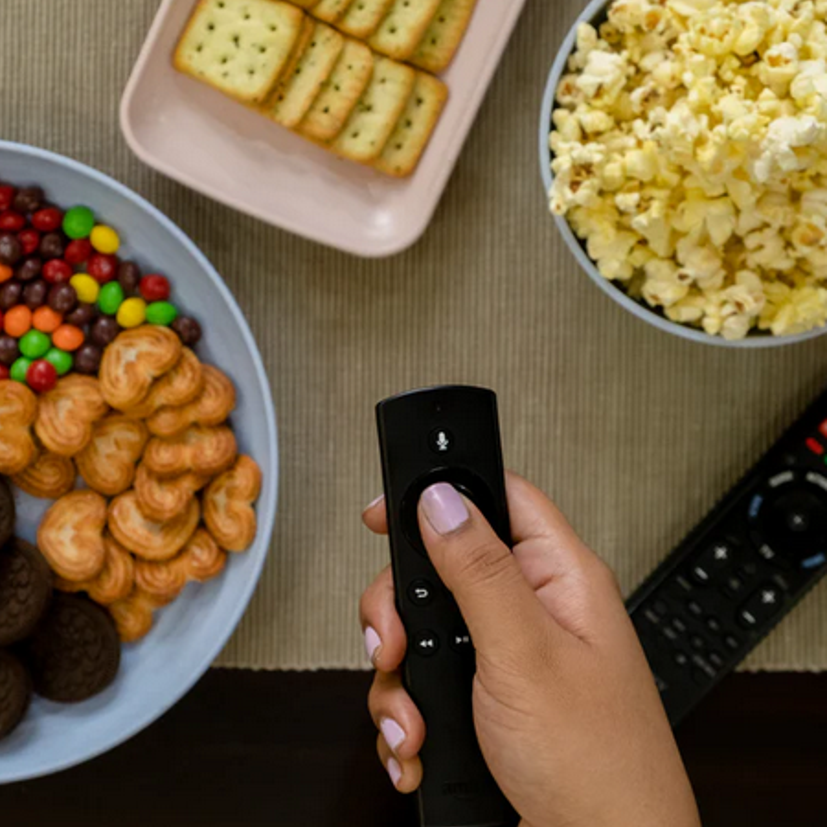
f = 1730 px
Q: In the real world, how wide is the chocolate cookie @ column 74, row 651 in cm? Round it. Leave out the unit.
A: 4
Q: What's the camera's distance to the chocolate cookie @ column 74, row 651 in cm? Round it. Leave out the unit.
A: 69
